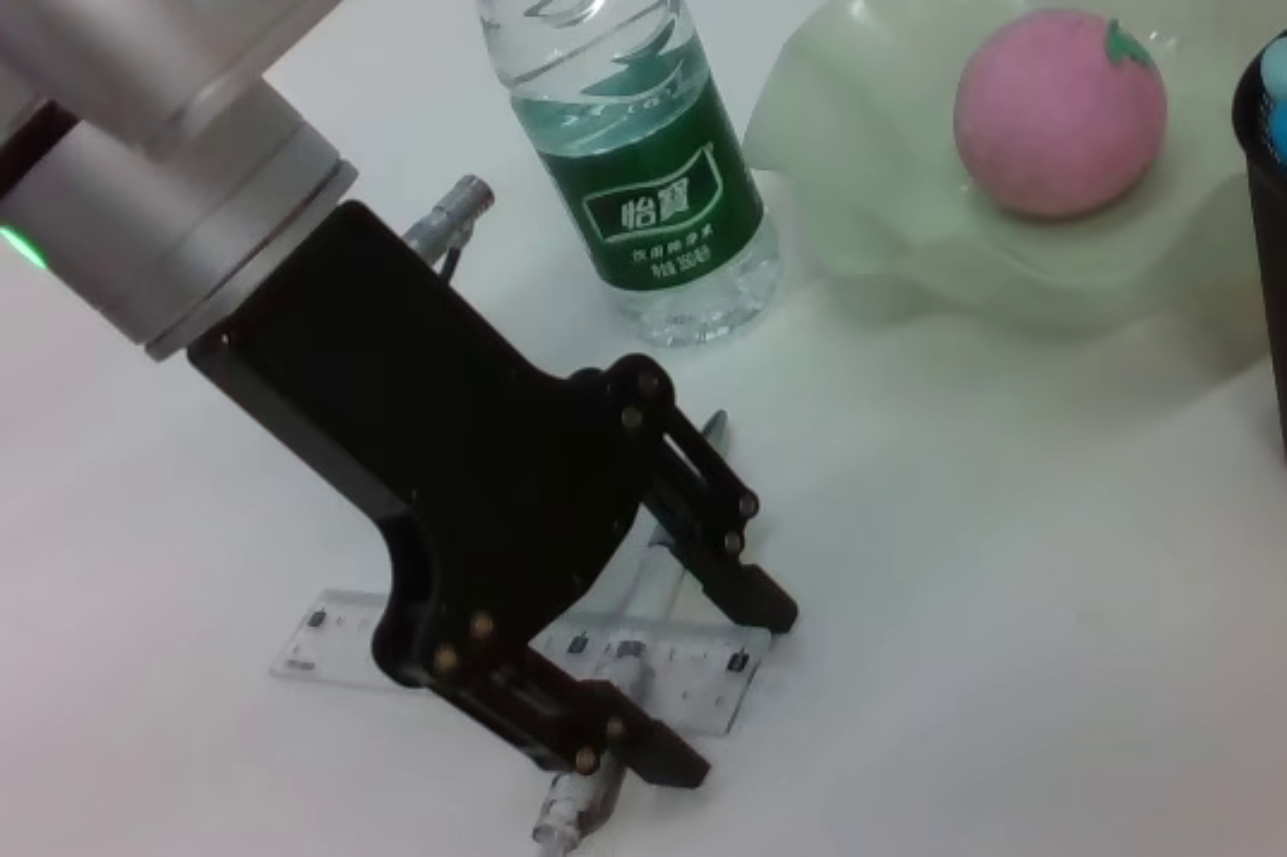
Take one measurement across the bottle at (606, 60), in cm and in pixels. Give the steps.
Physical size ≈ 5.7 cm
Edges: (513, 104), (691, 21)
Size in the image = √((691 − 513)² + (104 − 21)²) = 196 px
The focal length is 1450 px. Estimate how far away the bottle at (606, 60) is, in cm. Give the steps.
Distance from the camera = focal length × physical size / size in the image = 1450 × 5.7 / 196 = 42.2 cm
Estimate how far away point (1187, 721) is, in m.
0.317
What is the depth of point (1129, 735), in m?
0.319
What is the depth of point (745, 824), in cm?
33.1
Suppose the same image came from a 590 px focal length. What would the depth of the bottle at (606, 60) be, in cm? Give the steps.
Distance from the camera = focal length × physical size / size in the image = 590 × 5.7 / 196 = 17.2 cm
